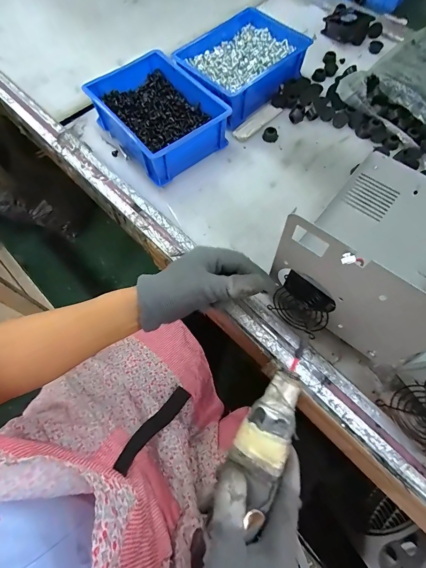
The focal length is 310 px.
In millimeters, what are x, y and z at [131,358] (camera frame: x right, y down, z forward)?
(-130, 117, 485)

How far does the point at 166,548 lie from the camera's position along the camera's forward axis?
13.27 inches

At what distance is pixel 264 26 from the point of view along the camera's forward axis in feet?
1.78

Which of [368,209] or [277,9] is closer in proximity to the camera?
[368,209]

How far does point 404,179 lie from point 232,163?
0.25 metres

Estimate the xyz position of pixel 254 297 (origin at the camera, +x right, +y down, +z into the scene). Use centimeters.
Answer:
(5.3, 1.7, 39.2)

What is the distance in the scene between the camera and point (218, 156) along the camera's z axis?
0.49 metres

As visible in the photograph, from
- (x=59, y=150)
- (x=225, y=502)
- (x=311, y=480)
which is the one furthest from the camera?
(x=59, y=150)

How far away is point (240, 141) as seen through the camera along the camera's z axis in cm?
50.3

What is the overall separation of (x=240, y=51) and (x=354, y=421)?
0.60 meters

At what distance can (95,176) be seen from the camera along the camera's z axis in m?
0.47

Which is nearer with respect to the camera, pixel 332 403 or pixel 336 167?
pixel 332 403

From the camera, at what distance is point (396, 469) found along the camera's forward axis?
1.052ft

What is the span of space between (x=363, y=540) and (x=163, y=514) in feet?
1.55

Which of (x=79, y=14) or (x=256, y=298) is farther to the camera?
(x=79, y=14)

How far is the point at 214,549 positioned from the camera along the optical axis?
0.710 feet

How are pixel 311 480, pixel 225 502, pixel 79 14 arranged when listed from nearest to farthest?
pixel 225 502 → pixel 311 480 → pixel 79 14

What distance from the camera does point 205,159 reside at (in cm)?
49.0

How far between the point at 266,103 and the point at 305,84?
78 millimetres

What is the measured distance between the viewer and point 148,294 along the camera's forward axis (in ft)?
1.04

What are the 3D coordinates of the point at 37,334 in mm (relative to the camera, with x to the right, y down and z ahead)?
(-183, 53, 319)

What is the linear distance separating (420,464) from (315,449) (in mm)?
156

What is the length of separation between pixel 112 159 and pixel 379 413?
51.3 centimetres
